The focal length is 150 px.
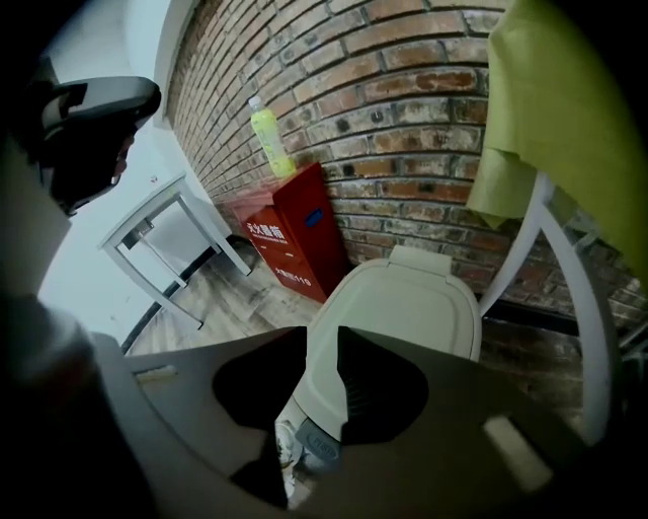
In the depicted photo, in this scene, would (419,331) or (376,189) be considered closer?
(419,331)

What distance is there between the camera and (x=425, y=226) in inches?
14.46

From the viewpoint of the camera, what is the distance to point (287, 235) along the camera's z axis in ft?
1.357

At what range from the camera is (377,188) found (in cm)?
37.8

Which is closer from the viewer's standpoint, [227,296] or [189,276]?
[227,296]

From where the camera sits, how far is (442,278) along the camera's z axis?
186 millimetres

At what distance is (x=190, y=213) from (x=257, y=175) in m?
1.177

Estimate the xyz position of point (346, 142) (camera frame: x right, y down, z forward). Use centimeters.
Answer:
(5.5, -27.8, 33.3)

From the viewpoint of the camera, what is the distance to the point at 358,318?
189 millimetres

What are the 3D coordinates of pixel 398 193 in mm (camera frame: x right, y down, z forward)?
(188, -154, 354)

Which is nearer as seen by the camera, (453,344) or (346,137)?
(453,344)

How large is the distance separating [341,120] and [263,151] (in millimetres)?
343

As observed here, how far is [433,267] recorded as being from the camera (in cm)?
20.6

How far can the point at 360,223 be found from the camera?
49.6 centimetres

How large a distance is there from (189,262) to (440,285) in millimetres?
1965

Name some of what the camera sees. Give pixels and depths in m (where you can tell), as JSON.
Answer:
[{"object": "grey pedal", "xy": [318, 444]}, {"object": "red box", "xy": [295, 234], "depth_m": 0.403}]

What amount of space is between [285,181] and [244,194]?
0.189 m

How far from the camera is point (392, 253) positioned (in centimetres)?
25.9
